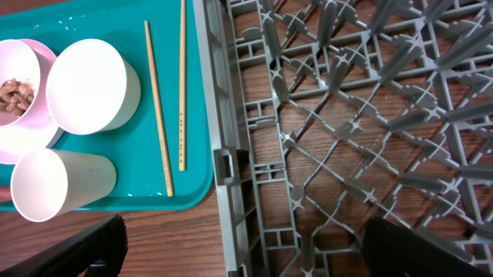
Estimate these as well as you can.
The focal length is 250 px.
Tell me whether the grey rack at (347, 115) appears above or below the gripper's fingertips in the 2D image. above
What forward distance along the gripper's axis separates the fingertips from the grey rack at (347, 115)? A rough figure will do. approximately 8 in
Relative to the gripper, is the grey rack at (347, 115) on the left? no
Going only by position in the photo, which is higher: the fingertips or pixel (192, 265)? the fingertips
